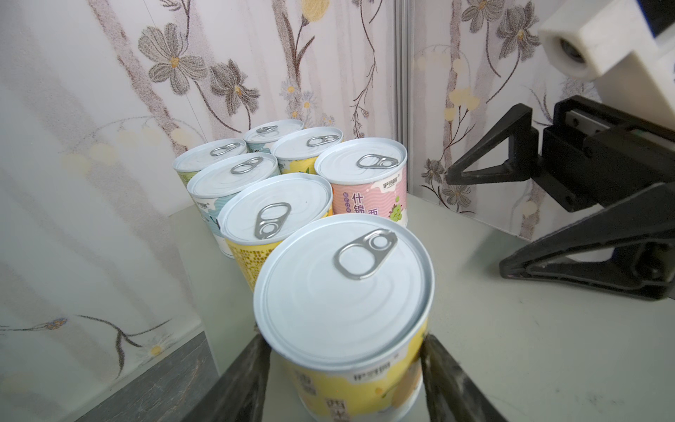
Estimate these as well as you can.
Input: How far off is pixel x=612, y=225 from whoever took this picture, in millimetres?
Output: ~115 millimetres
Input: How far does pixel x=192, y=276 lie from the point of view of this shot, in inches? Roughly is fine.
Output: ~8 inches
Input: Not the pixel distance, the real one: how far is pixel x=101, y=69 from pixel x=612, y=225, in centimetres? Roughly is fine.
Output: ~61 centimetres
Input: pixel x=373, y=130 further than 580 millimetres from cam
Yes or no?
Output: Yes
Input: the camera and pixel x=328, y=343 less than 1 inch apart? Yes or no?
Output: No
